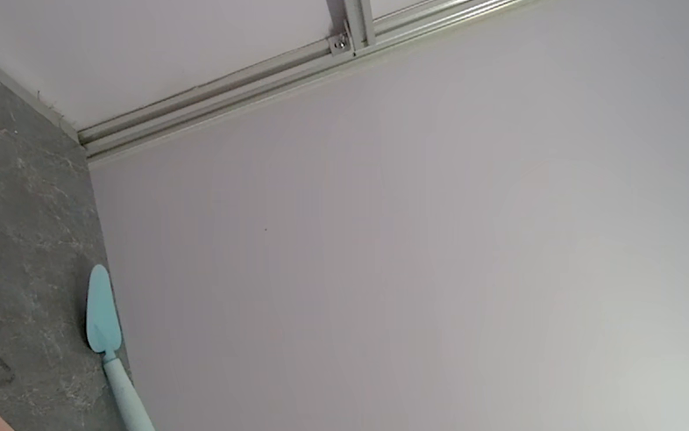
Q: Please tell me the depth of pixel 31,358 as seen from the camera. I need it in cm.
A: about 51.7 cm
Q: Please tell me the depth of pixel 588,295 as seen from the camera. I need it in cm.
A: about 71.6 cm
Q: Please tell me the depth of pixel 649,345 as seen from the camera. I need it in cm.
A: about 69.2 cm
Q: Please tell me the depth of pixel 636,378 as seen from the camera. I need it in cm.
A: about 68.3 cm
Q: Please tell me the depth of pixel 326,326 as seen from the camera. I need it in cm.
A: about 74.1 cm
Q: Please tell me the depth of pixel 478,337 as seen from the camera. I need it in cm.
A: about 71.8 cm
